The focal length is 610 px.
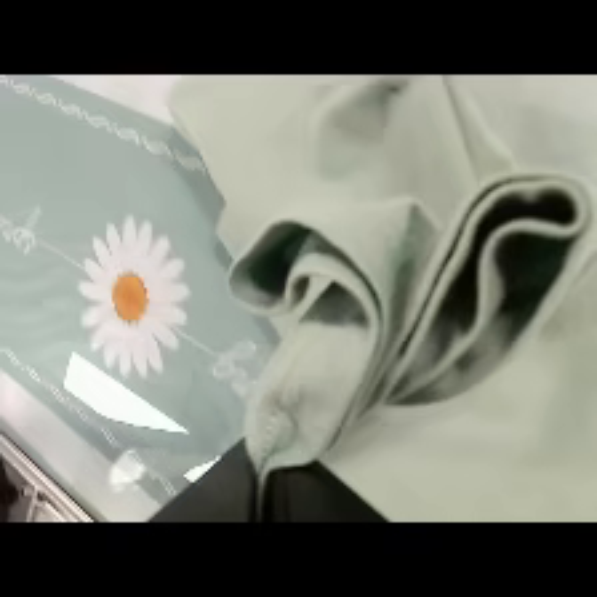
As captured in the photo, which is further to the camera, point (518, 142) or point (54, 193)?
point (54, 193)

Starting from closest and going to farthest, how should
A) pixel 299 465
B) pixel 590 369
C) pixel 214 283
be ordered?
1. pixel 299 465
2. pixel 590 369
3. pixel 214 283

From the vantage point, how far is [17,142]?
0.541 m

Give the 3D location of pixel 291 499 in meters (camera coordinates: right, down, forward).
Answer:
(0.008, 0.041, 0.147)

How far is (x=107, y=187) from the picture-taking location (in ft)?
1.633

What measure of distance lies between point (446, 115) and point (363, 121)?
0.049 metres

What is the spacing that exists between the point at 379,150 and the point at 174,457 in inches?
10.82

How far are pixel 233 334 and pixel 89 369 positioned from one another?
15.6cm

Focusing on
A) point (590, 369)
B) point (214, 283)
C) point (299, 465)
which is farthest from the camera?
point (214, 283)

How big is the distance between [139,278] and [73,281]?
0.076 m

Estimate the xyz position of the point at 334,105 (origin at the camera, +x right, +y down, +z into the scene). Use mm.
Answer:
(46, -138, 371)

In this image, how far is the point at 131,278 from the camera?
0.492m

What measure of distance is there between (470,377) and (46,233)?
0.375 m

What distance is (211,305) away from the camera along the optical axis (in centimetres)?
45.0

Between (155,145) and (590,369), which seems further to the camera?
(155,145)

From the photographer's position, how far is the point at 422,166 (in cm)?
35.2

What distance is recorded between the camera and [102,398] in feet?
1.711

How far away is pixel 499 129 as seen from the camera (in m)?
0.336

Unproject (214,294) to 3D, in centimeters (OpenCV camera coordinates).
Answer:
(-3.3, -2.7, 44.8)

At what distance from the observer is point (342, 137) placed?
37.4cm

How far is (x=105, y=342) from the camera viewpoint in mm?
515

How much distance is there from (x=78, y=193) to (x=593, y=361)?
401 mm

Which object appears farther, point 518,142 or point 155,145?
point 155,145
